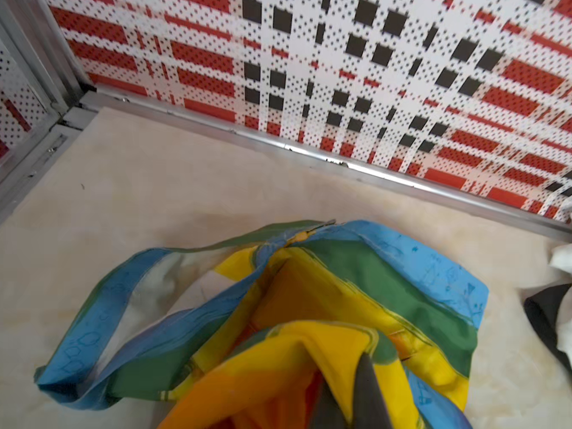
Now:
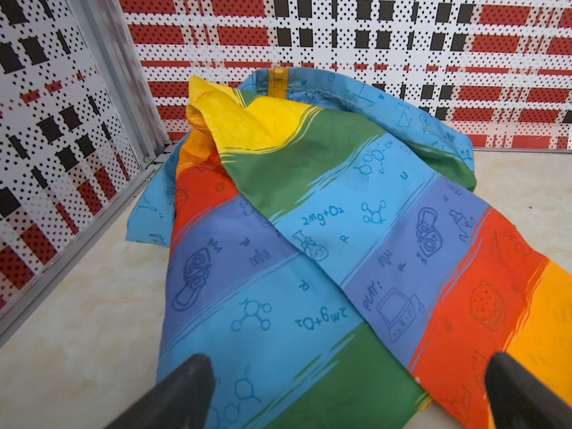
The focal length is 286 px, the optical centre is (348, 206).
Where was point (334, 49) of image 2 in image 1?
[318, 45]
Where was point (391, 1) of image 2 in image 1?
[404, 16]
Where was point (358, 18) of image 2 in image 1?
[356, 20]
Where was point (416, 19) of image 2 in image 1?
[428, 46]
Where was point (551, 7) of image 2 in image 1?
out of view
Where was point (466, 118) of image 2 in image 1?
[452, 158]
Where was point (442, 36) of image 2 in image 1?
[454, 75]
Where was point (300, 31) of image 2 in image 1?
[275, 10]
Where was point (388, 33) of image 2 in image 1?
[389, 50]
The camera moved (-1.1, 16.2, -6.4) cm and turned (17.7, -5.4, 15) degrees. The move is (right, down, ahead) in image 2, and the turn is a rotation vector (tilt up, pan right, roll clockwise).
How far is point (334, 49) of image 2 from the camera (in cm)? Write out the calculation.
In image 1: (318, 45)
Lens distortion: small, but non-square pixels can throw off triangulation
Depth ≈ 41.8 cm
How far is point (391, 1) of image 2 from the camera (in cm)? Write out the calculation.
In image 1: (404, 16)
Lens distortion: small, but non-square pixels can throw off triangulation
Depth ≈ 38.6 cm
